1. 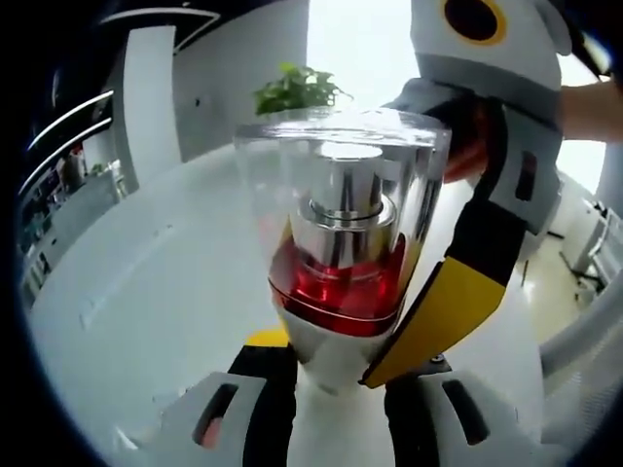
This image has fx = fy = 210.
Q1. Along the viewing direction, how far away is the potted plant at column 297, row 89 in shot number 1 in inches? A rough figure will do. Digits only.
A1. 24

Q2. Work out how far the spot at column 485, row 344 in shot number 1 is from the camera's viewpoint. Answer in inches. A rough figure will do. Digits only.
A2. 6

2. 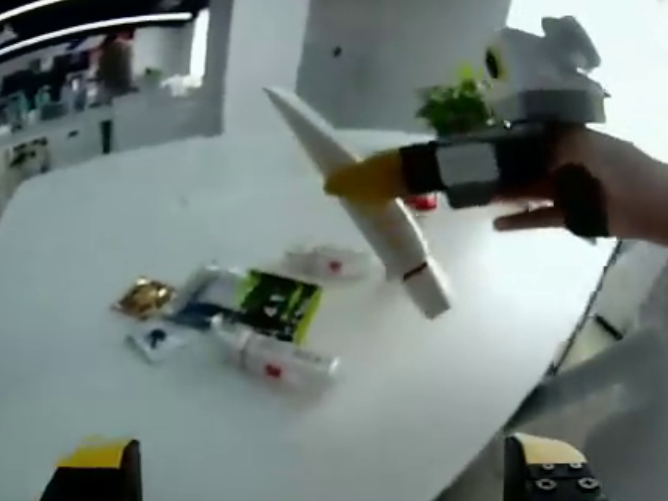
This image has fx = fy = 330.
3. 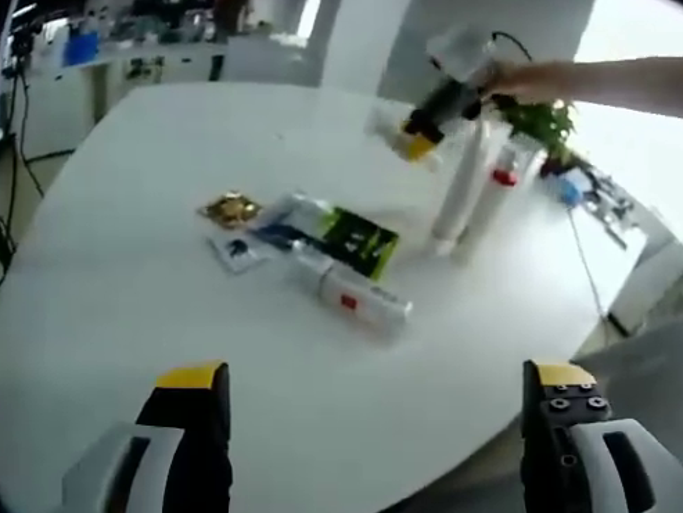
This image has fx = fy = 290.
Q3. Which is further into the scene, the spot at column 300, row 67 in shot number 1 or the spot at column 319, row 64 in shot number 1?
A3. spot at column 319, row 64 in shot number 1

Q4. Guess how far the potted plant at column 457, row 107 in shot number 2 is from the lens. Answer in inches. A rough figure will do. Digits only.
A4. 38

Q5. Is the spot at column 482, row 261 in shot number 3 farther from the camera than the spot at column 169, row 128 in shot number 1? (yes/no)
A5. No.

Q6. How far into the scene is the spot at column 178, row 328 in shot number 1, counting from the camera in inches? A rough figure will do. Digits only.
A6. 6

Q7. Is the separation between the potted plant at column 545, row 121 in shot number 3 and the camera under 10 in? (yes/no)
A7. No.

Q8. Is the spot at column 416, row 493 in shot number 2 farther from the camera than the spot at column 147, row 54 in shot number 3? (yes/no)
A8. No.

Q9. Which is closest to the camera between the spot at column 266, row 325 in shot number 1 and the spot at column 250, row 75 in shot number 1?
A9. spot at column 266, row 325 in shot number 1

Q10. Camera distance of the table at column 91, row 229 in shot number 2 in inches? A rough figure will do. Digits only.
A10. 18

